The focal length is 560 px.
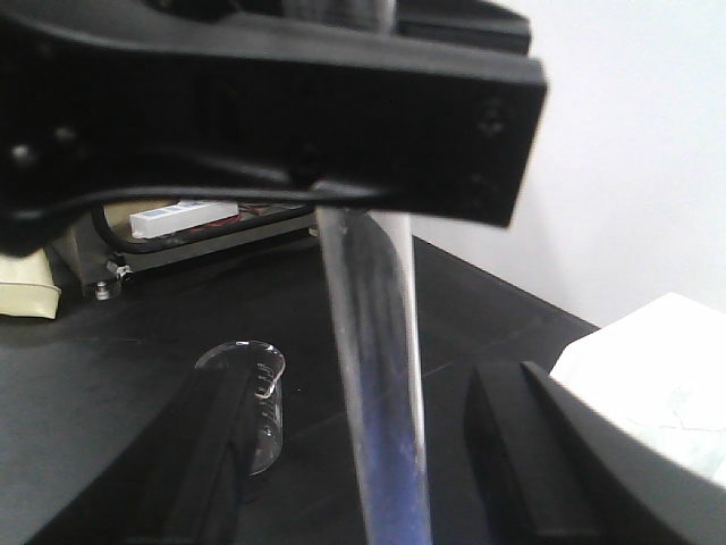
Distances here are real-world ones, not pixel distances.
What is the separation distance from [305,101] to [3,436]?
64.8cm

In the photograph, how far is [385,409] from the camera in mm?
112

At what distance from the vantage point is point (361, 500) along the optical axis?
51.2cm

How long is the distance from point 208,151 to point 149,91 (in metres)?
0.01

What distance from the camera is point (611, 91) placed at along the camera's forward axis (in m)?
0.67

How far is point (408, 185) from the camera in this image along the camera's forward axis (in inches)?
3.19

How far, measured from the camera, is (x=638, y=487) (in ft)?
0.23

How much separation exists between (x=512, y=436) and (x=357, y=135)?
2.10 inches

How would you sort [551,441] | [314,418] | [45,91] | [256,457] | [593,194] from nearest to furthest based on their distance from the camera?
1. [45,91]
2. [551,441]
3. [256,457]
4. [314,418]
5. [593,194]

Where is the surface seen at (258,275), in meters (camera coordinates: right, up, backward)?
(-0.175, -0.035, -0.944)

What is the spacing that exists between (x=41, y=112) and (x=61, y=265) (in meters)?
0.89

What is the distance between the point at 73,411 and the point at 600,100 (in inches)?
27.98

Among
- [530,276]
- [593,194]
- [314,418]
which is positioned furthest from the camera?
[530,276]

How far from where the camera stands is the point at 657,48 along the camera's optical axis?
620 mm

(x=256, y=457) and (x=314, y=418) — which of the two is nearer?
(x=256, y=457)

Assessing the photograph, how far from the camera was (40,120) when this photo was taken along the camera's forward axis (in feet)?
0.23

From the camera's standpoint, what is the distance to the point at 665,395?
0.56 m

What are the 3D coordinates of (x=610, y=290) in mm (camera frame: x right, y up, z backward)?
(324, -46, -724)

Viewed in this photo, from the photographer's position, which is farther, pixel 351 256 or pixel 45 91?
pixel 351 256

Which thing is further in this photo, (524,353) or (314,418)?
(524,353)

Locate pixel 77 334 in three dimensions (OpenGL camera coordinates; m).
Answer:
(-0.382, -0.108, -0.756)

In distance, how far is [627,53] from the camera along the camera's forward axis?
647 millimetres

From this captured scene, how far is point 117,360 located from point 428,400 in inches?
15.40
